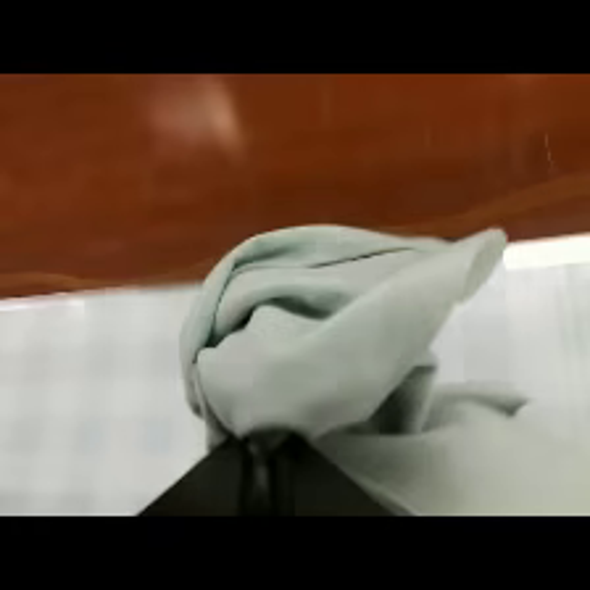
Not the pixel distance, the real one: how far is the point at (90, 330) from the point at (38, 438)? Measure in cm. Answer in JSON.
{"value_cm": 12.3}
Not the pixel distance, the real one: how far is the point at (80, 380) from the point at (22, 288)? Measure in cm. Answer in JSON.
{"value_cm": 15.3}
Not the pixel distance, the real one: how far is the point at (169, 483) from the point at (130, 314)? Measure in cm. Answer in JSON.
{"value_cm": 18.3}
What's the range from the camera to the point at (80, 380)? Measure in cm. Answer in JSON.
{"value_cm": 62.9}
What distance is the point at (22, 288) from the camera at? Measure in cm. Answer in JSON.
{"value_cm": 70.3}
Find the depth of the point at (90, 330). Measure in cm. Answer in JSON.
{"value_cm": 64.7}
